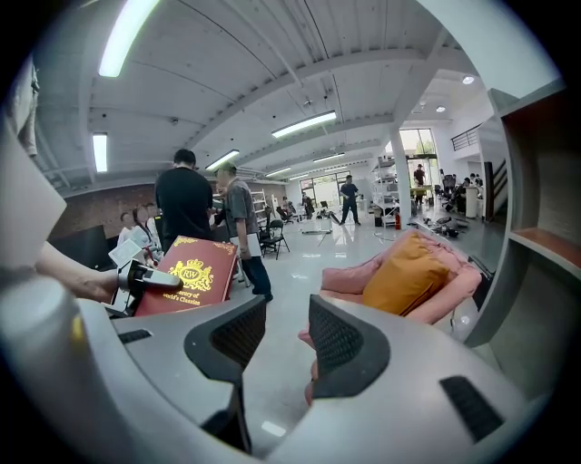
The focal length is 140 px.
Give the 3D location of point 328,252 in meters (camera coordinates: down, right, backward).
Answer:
(0.467, 0.736, -2.797)

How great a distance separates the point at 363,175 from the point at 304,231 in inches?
125.36

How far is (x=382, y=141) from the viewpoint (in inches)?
139.77

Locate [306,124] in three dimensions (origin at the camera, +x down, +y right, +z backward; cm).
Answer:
(-181.1, 23.2, -201.6)

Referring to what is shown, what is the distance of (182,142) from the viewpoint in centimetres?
218.2

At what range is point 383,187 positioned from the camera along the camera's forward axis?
11.063 ft

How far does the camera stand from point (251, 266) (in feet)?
4.628

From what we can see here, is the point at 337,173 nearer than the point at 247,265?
No

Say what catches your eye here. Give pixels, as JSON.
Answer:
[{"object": "book", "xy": [187, 271]}]

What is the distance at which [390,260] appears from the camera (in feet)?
2.063

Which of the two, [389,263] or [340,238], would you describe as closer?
[389,263]

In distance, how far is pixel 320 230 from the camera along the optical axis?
4288 millimetres

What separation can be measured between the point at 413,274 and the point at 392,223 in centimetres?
379.6

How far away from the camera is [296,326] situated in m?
1.227

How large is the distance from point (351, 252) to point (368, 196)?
3.332 meters

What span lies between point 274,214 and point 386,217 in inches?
144.07

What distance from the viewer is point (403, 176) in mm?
2727

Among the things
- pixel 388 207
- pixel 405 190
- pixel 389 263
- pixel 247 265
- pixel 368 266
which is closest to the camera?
pixel 389 263
